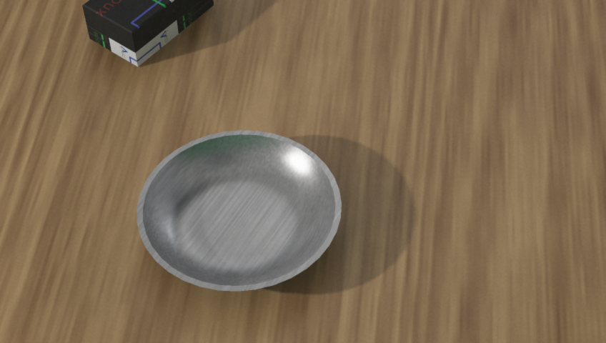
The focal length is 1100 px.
1. Where along the depth axis is the bowl at pixel (239, 210), counting from the camera? Use centimetres.
55.4 cm.
2. Based on this photo, what's the distance between the bowl at pixel (239, 210) and the point at (192, 69)? Use centimetres.
11.0 cm.
3. Estimate how far the point at (233, 188) lies from the point at (279, 199) in the physical scene. Use centimetres.
2.5 cm.
